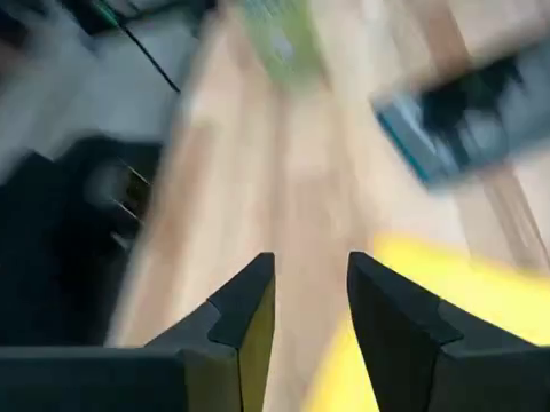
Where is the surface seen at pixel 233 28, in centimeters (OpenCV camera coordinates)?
(-6.3, -26.7, 56.2)

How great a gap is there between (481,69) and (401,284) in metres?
0.337

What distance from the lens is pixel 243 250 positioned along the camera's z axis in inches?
12.48

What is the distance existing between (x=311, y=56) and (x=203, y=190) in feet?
0.628

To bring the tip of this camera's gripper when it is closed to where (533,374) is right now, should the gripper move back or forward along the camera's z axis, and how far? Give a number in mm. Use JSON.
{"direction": "back", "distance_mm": 69}

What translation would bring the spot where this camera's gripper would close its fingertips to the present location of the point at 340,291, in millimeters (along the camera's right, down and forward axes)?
(35, 41, 157)

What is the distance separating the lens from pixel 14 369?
3.4cm

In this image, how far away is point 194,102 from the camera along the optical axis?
480 millimetres

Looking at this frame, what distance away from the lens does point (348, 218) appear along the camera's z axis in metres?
0.298

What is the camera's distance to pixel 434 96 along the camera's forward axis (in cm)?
34.1

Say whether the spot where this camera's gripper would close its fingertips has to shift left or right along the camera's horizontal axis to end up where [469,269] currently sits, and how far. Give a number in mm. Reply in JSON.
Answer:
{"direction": "right", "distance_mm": 113}

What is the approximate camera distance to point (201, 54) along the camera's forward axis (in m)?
0.551

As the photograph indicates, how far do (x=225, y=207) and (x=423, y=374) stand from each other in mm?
301

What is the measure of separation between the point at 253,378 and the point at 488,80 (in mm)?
356

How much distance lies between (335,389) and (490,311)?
105 mm

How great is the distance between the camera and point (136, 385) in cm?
3.5

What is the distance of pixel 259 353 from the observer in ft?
0.231

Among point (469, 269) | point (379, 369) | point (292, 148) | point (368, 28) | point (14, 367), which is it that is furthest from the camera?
point (368, 28)

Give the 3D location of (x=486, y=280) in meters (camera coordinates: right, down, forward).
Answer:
(0.131, 0.046, 0.227)

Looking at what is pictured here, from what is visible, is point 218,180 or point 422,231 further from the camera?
point 218,180

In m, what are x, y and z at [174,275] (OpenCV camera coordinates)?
(-0.088, 0.061, 0.328)

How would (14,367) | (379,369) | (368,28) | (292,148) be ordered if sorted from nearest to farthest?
(14,367)
(379,369)
(292,148)
(368,28)

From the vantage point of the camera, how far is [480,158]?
287 millimetres

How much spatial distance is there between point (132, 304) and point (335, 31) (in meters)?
0.392

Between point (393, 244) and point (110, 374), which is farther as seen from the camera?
point (393, 244)

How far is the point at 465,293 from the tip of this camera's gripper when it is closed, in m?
0.165
